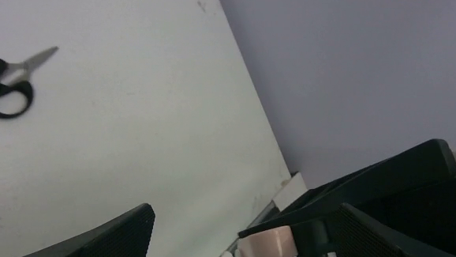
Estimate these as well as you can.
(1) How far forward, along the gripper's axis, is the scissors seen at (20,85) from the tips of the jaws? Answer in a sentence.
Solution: Along the gripper's pointing direction, the scissors seen at (20,85) lies ahead of the fingertips by 184 millimeters.
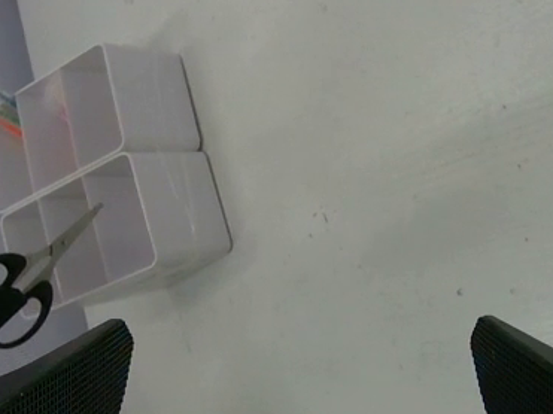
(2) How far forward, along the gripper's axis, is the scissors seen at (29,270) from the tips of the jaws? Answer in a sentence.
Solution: Along the gripper's pointing direction, the scissors seen at (29,270) lies ahead of the fingertips by 147 millimeters.
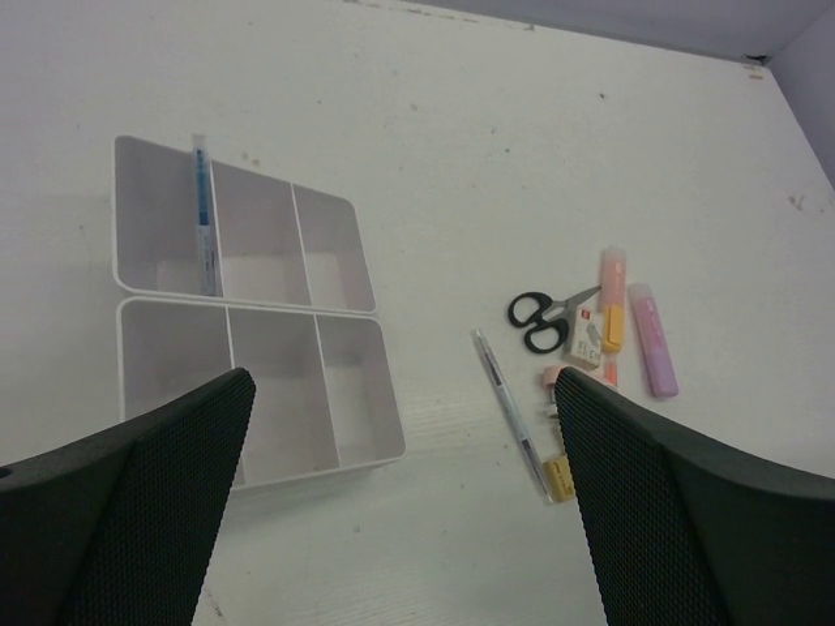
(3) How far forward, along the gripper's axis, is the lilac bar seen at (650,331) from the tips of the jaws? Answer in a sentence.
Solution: Along the gripper's pointing direction, the lilac bar seen at (650,331) lies ahead of the fingertips by 235 millimeters.
